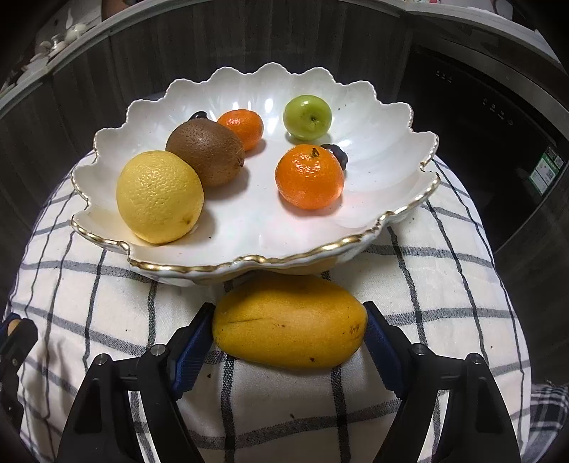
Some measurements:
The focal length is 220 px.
Prompt: Sorting the lemon and the mango by pixel x in ascending order, which comes first, the mango or the lemon?
Response: The lemon.

Prompt: Which vertical line of a 3x3 composition grid lies closer to the lemon: right or left?
Response: Left.

Prompt: Does dragging the scalloped bowl at pixel (x=391, y=118) leftward take it away from the middle of the image?
Response: No.

